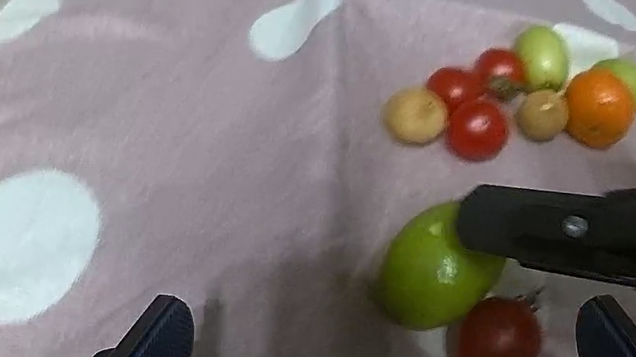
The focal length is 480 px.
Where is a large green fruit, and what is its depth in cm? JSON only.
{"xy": [431, 281], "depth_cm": 13.6}
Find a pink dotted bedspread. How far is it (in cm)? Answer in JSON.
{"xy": [118, 100], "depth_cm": 19.3}
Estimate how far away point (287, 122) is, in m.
0.19
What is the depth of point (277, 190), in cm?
16.9
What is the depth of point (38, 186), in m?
0.15
